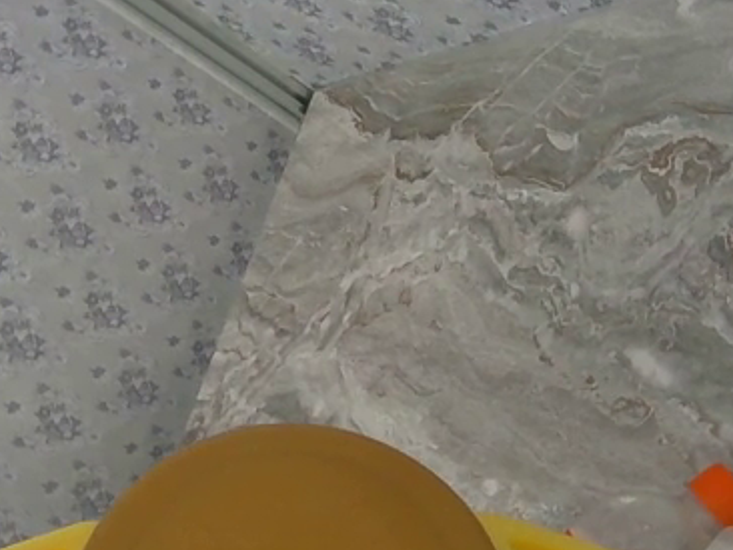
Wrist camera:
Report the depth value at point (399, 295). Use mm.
596 millimetres
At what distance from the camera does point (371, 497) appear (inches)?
3.0 inches
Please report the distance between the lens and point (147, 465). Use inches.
30.6 inches
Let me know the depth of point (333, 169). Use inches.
28.9 inches
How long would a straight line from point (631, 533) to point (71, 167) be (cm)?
57.0 centimetres
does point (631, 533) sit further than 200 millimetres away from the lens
yes
